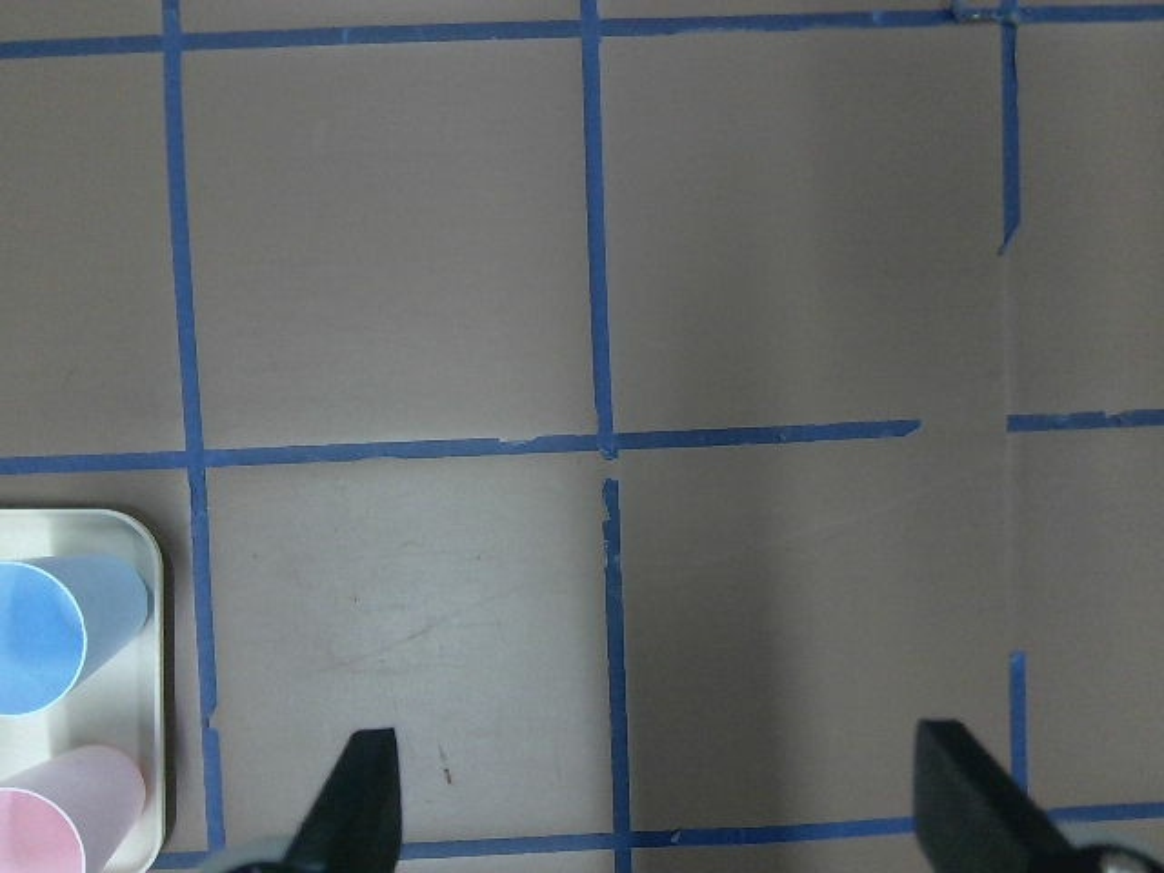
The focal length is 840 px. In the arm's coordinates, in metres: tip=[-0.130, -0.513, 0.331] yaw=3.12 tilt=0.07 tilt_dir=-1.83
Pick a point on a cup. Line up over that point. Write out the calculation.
Cup: at (86, 628)
Spot straight below the gripper: (599, 517)
Error right in the image ≈ -0.263 m
Error up in the image ≈ -0.045 m
Image right, in the arm's axes = (cos(yaw), sin(yaw)) = (cos(3.12), sin(3.12)) = (-1.000, 0.022)
Image up, in the arm's axes = (-sin(yaw), cos(yaw)) = (-0.022, -1.000)
Move = error right * image right + error up * image up = -0.263 * (-1.000, 0.022) + (-0.045) * (-0.022, -1.000) = (0.264, 0.039) m
Goal = tip + move = (-0.130, -0.513) + (0.264, 0.039) = (0.134, -0.474) m
Distance to move = sqrt(0.264^2 + 0.039^2) = 0.267 m
Lined up before moving (within 0.02 m)? 0.267 >= 0.02, so no
